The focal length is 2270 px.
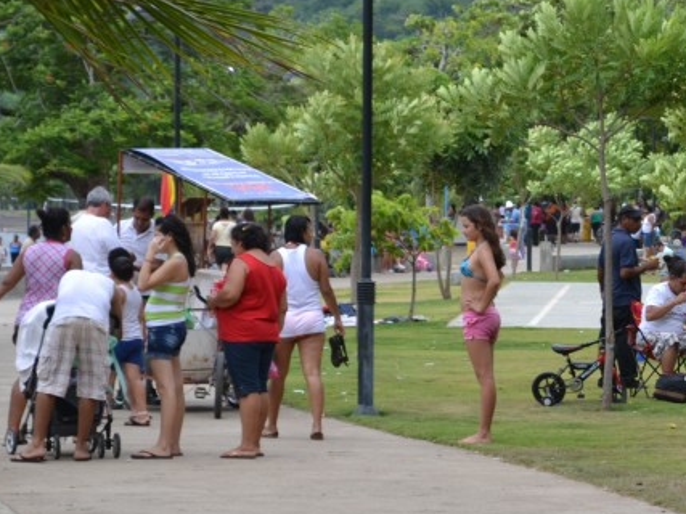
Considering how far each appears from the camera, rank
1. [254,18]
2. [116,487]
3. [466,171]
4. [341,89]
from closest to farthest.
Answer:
[254,18], [116,487], [341,89], [466,171]

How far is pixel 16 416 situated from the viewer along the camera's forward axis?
1486 centimetres

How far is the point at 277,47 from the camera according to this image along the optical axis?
22.1 feet

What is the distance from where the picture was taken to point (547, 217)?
63.5 m

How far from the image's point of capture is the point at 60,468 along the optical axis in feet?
46.8

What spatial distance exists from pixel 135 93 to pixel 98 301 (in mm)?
7330

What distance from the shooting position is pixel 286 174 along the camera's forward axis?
2460 inches

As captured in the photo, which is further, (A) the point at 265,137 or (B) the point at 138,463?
(A) the point at 265,137

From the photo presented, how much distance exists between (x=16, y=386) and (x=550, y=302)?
26.0 metres

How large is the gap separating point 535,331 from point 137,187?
36440 millimetres

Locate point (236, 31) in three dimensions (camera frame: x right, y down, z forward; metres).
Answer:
(-0.31, -0.66, 6.71)

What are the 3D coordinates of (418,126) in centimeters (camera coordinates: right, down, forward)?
(139, -241, 4178)

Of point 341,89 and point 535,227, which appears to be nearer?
point 341,89

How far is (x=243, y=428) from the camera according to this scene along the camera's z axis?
1486cm

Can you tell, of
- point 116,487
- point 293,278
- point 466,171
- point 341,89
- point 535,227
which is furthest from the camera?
point 535,227

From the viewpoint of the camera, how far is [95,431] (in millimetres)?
14794

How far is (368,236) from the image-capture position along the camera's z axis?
1930 cm

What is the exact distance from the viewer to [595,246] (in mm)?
71119

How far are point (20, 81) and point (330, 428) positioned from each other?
40.8 m

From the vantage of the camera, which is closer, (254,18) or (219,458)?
(254,18)

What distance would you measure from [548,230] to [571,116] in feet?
141

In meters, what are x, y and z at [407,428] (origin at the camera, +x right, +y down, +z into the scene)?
(0.49, 1.31, 17.35)

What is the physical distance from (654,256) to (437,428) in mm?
5912
